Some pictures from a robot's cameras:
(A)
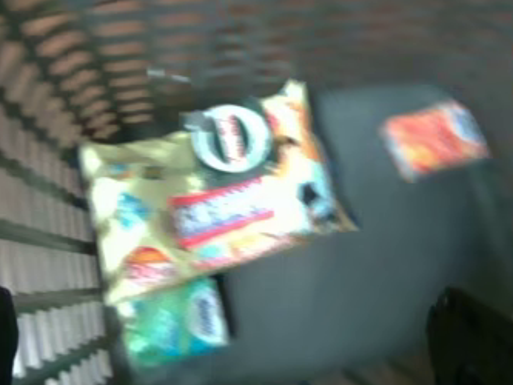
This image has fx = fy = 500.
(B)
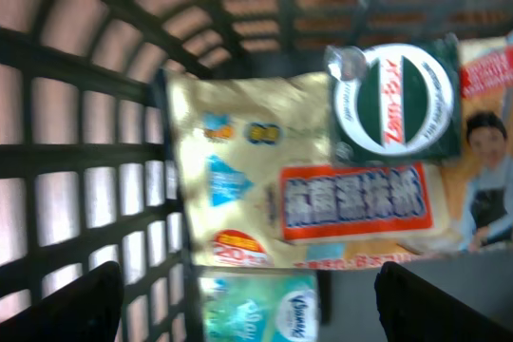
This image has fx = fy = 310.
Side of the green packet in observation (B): right.
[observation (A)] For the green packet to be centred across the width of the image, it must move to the right.
